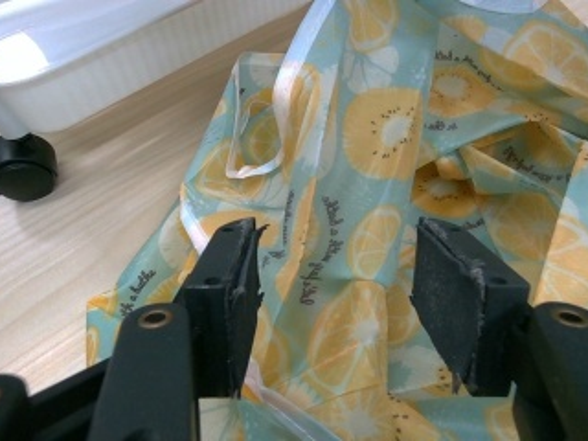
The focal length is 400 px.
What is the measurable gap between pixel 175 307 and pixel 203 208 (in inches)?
4.48

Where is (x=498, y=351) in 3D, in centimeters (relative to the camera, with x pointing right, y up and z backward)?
(3.8, -2.5, -7.3)

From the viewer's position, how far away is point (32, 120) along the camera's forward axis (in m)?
0.220

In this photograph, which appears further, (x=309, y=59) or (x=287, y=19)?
(x=287, y=19)

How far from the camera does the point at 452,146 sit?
0.642 ft

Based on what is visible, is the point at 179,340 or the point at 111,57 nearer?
the point at 179,340

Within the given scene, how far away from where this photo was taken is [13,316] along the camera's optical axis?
0.207 m

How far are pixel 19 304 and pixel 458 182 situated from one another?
253 mm

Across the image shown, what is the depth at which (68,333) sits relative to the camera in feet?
0.656

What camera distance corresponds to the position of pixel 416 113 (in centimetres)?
16.4

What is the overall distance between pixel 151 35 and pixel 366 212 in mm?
171

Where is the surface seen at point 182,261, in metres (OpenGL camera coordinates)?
(-0.056, -0.021, -0.204)

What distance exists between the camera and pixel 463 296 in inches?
3.07

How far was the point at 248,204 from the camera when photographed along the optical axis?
0.184 metres

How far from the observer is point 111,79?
0.761 ft

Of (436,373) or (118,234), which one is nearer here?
(436,373)

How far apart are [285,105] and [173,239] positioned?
9.7 cm
